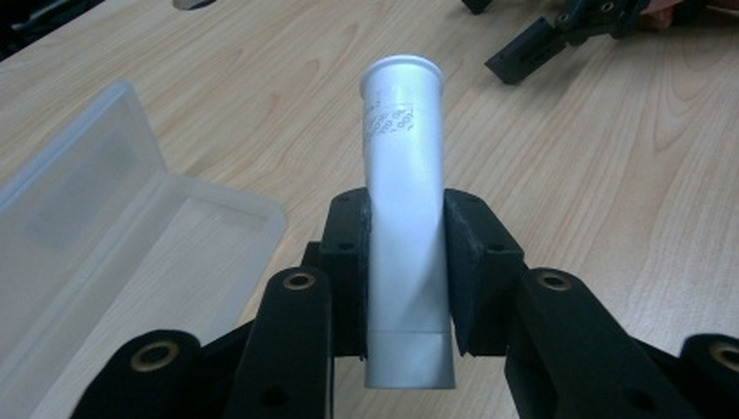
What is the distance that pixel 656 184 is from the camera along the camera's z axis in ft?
0.63

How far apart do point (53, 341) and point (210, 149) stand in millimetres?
127

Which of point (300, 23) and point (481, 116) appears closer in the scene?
point (481, 116)

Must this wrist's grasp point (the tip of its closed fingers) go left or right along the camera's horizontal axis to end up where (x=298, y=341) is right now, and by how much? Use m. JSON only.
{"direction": "left", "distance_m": 0.021}

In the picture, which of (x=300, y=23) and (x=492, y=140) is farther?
(x=300, y=23)

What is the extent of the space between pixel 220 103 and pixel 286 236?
0.12m

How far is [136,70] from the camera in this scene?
0.967 ft

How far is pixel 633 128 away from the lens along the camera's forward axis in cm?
21.1

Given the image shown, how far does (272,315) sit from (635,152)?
21.8 cm

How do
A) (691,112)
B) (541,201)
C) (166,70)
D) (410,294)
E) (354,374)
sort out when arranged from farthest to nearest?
1. (166,70)
2. (691,112)
3. (541,201)
4. (354,374)
5. (410,294)

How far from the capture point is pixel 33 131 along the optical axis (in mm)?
270

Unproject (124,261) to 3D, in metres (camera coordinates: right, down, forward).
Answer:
(-0.125, 0.027, 0.193)

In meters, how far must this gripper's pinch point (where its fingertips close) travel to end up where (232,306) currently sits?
0.11

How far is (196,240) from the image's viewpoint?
0.664 feet

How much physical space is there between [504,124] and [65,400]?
25.9 centimetres

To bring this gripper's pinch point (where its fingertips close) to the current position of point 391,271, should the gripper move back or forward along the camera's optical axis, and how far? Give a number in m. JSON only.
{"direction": "back", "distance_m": 0.022}

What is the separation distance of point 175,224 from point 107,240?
0.03 m

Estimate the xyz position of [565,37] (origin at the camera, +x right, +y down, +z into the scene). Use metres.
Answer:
(0.108, -0.093, 0.203)

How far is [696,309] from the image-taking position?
15.7 cm

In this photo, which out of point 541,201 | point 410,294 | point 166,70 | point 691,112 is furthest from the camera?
point 166,70

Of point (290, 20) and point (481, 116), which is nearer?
point (481, 116)

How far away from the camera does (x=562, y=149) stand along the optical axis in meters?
0.21

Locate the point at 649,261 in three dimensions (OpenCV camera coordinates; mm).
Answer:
(128, 24, 170)

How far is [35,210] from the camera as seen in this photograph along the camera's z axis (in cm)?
13.1

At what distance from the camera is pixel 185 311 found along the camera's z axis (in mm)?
182

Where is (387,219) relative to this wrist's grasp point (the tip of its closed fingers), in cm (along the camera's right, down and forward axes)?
(-0.6, -0.4, -1.8)
